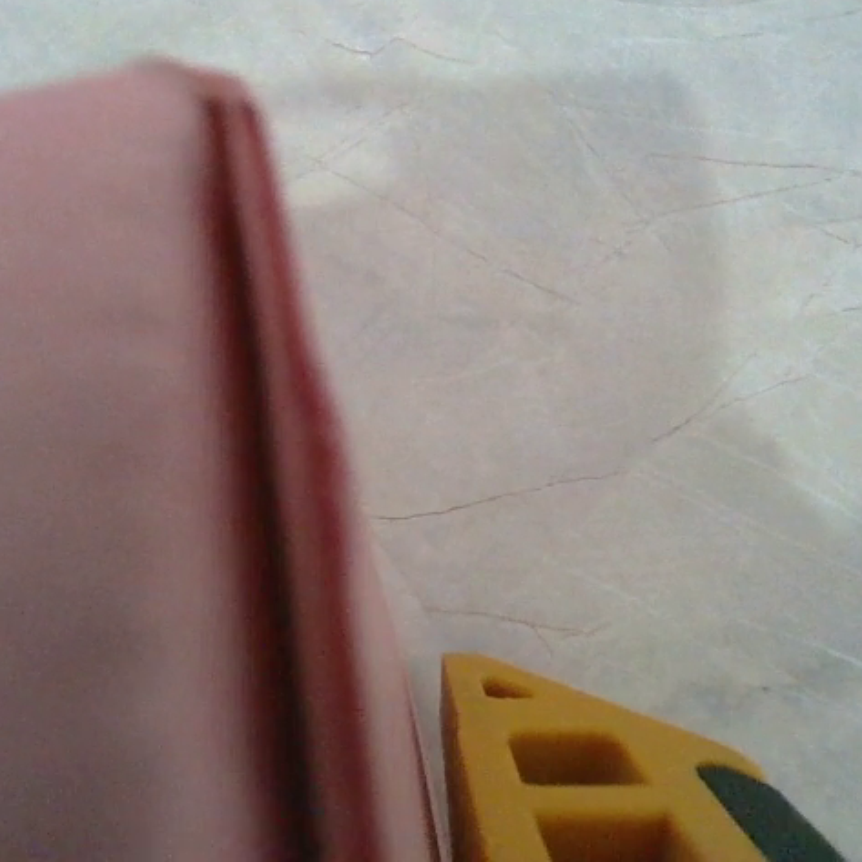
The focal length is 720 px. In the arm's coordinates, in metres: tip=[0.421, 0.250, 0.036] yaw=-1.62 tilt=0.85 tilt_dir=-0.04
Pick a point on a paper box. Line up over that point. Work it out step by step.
Paper box: pixel (15, 498)
Spot straight below the gripper: (401, 701)
Gap right in the image: about -0.066 m
Gap up in the image: about 0.033 m
Image right, in the arm's axes = (cos(yaw), sin(yaw)) = (cos(-1.62), sin(-1.62)) = (-0.049, -0.999)
Image up, in the arm's axes = (-sin(yaw), cos(yaw)) = (0.999, -0.049)
Move = gap right * image right + gap up * image up = -0.066 * (-0.049, -0.999) + 0.033 * (0.999, -0.049) = (0.036, 0.064) m
Goal = tip + move = (0.421, 0.250) + (0.036, 0.064) = (0.457, 0.314) m
Distance to move = sqrt(0.036^2 + 0.064^2) = 0.073 m
Lined up already (within 0.02 m)? 0.073 >= 0.02, so no
